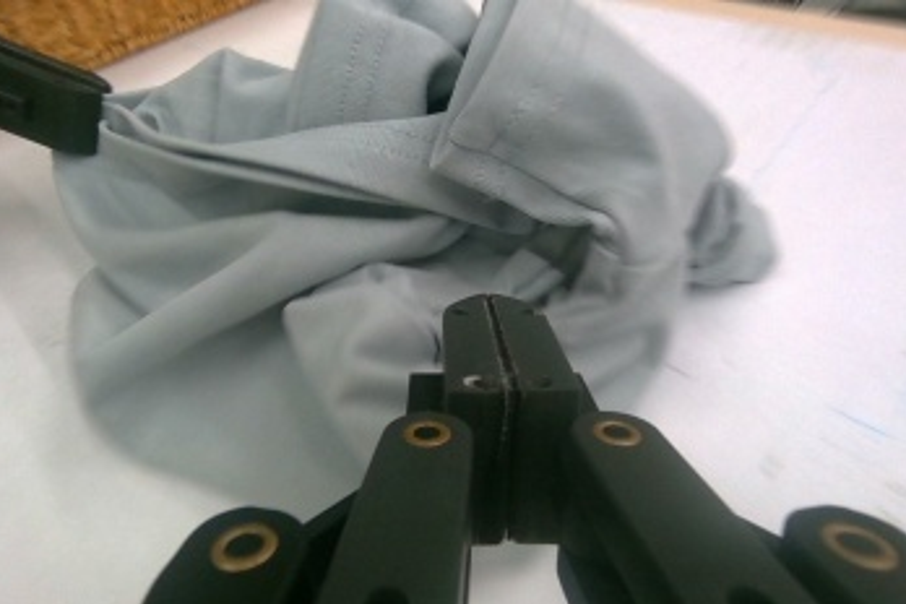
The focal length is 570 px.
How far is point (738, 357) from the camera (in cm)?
17.3
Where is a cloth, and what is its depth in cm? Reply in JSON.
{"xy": [472, 154], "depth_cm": 15.7}
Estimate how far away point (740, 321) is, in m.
0.18
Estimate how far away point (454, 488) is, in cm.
6.2
